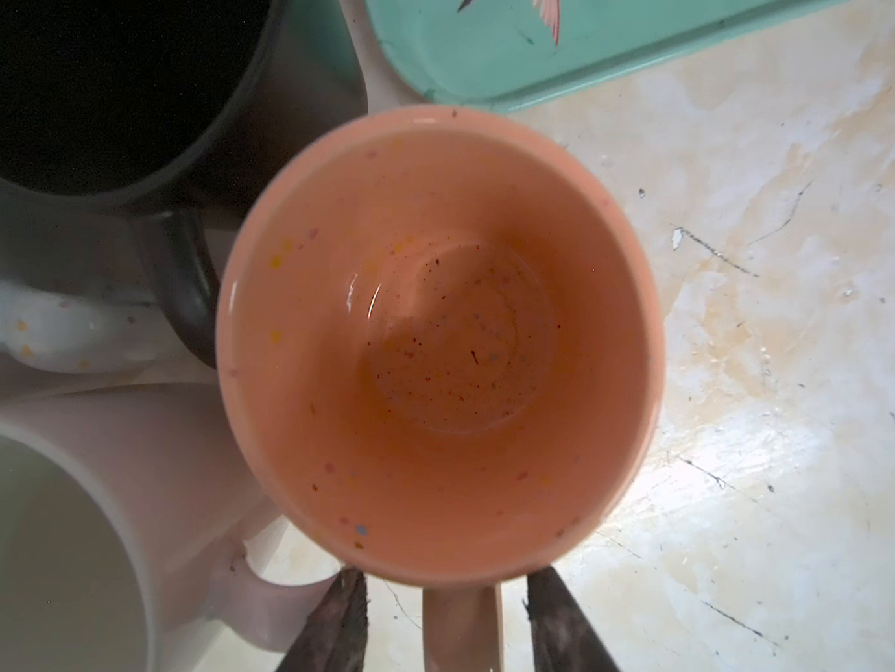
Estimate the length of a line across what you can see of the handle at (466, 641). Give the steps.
True span ≈ 1.8 cm
Opposite edges: (423, 642), (501, 641)
Apparent span = √((501 - 423)² + (642 - 641)²) = 78 px
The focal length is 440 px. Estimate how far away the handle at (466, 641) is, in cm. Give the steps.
Distance = focal length × true span / apparent span = 440 × 1.8 / 78 = 10.2 cm
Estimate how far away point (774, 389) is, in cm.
16.9
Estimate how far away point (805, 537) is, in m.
0.172
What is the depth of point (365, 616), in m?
0.098
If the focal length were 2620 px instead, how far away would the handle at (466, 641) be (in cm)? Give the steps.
Distance = focal length × true span / apparent span = 2620 × 1.8 / 78 = 60.5 cm
